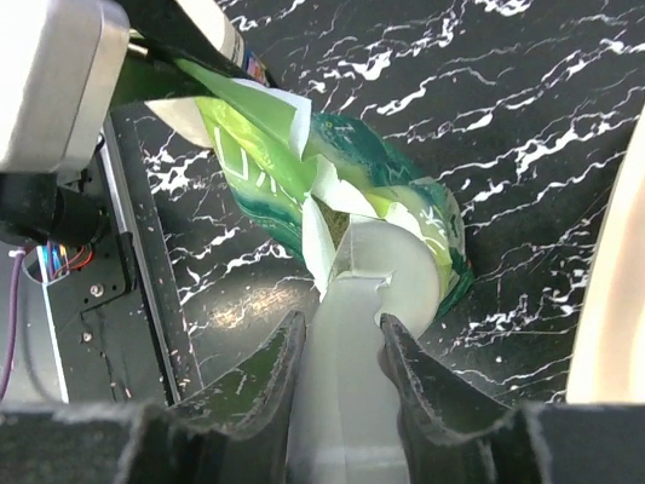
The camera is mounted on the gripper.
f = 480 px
Quick one: depth of point column 309, row 30? Report lengths in cm.
Answer: Approx. 54.5 cm.
From the camera, how far is point column 617, row 138? Report lengths in cm.
Answer: Approx. 41.5 cm.
Of point column 19, row 438 and point column 610, row 38, which is a longer way from the camera?
Answer: Point column 610, row 38.
Point column 295, row 338 or point column 65, row 456: which one is farther away from the camera?
Answer: Point column 295, row 338.
Work out how far point column 130, row 119 is from the camera's viewpoint. Report lengths in cm.
Answer: Approx. 60.2 cm.
What's the 3D distance point column 610, row 38 to point column 65, row 456? Report lengths in cm.
Answer: Approx. 53.8 cm.
Point column 309, row 30 is how far from point column 130, row 119? Report lengths in cm.
Answer: Approx. 24.4 cm.
